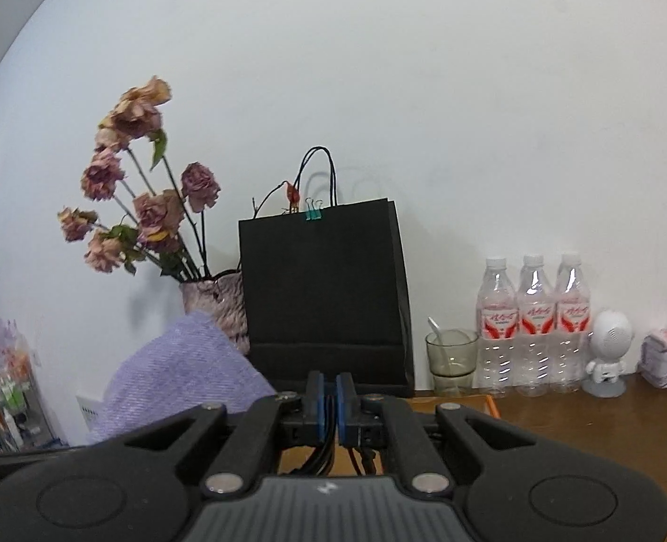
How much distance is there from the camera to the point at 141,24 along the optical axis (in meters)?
0.676

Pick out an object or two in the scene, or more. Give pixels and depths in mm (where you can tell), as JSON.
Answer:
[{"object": "black cable", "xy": [322, 452]}, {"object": "white figurine", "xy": [611, 353], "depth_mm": 408}, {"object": "glass", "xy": [449, 358]}]

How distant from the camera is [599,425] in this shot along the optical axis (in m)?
0.346

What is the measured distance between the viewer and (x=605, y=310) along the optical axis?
43.9cm

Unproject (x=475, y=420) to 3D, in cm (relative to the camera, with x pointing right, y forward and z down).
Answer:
(3.7, 7.9, 3.8)

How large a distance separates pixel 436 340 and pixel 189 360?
439 mm

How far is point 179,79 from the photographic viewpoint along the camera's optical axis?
0.660 m

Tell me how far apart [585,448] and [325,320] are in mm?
412

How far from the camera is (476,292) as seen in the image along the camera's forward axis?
53.9 cm

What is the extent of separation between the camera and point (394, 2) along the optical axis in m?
0.495

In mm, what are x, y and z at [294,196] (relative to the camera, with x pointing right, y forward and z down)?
(-61, 544, -117)

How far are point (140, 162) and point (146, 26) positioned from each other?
0.410 m

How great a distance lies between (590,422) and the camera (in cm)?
36.1

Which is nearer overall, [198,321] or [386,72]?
[198,321]

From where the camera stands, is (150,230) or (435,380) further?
(435,380)

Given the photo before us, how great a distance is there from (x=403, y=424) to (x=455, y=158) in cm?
52.0

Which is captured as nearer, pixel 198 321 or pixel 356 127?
pixel 198 321

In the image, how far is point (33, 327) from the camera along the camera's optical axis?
109.5cm
